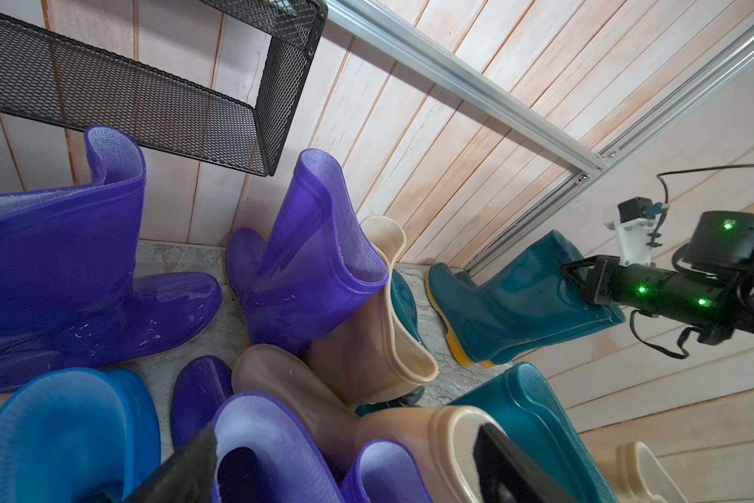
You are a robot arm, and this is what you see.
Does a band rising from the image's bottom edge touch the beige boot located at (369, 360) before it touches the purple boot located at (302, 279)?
Yes

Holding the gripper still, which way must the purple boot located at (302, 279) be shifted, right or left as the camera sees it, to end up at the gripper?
Right

